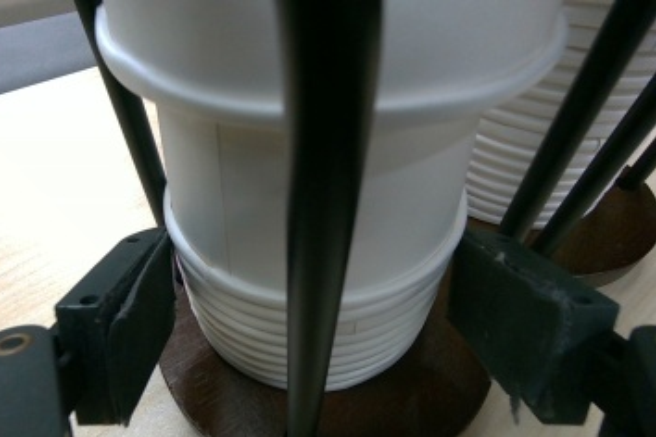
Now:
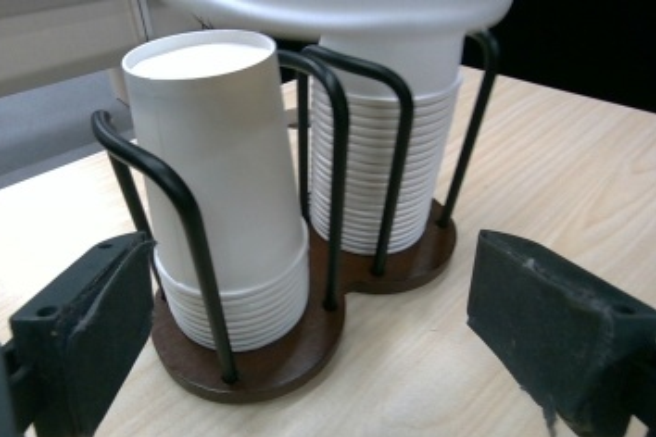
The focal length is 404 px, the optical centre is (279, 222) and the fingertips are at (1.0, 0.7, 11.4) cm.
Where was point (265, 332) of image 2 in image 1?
[370, 364]
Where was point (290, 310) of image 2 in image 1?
[413, 329]
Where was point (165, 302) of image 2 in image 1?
[186, 296]
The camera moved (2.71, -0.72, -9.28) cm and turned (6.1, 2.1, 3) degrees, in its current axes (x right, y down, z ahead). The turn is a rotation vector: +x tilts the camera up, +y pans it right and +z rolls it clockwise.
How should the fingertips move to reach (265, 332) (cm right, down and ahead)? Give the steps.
Same point in image 1: (370, 364)
Lens distortion: small
Corrected for the turn = (370, 364) rotated by (-6.1, -2.1, -3) degrees = (367, 408)
Disparity in x = 367 - 265 = 102 px
Pixels from centre = 367 - 279 = 88 px
Depth = (focal length * move right - pixels from centre * move ahead) / disparity = (404 * 2.71 - 88 * (-9.28)) / 102 = (1094.84 - (-816.64)) / 102 = 1911.48 / 102 = 18.7 cm
Right of the camera = (x - centre x) * depth / focal length = (265 - 279) * 18.7 / 404 = -0.6 cm
Down from the camera = (y - centre y) * depth / focal length = (332 - 222) * 18.7 / 404 = 5.1 cm
From the fingertips = (right, down, depth) - fingertips = (-0.6, 5.1, 18.7) - (1.0, 0.7, 11.4) = (-1.6, 4.4, 7.3) cm
Between the fingers? no
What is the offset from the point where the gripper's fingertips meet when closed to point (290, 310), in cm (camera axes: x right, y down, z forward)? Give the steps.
Same point in image 1: (413, 329)
Lens distortion: small
Corrected for the turn = (413, 329) rotated by (-6.1, -2.1, -3) degrees = (408, 368)
Disparity in x = 408 - 290 = 118 px
Pixels from centre = 408 - 279 = 129 px
Depth = (focal length * move right - pixels from centre * move ahead) / disparity = (404 * 2.71 - 129 * (-9.28)) / 118 = (1094.84 - (-1197.12)) / 118 = 2291.96 / 118 = 19.4 cm
Right of the camera = (x - centre x) * depth / focal length = (290 - 279) * 19.4 / 404 = 0.5 cm
Down from the camera = (y - centre y) * depth / focal length = (310 - 222) * 19.4 / 404 = 4.2 cm
From the fingertips = (right, down, depth) - fingertips = (0.5, 4.2, 19.4) - (1.0, 0.7, 11.4) = (-0.5, 3.5, 8.0) cm
Between the fingers? no
